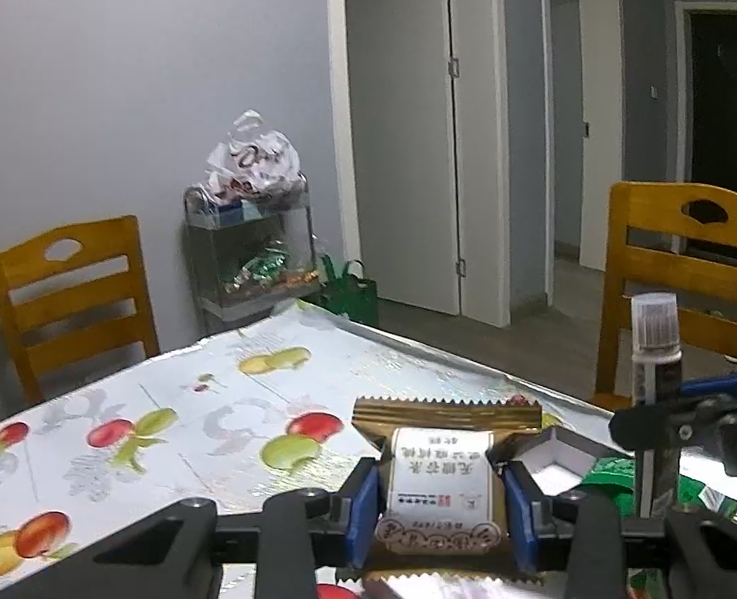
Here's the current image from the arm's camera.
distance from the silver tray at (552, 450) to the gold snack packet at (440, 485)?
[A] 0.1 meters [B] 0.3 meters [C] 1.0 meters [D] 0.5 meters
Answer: B
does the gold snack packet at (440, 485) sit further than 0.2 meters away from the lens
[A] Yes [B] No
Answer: B
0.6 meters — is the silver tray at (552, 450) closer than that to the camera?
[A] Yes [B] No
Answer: A
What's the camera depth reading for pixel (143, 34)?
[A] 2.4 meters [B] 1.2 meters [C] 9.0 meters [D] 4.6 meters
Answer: B
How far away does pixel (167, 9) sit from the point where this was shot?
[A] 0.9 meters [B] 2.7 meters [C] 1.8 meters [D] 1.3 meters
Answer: D
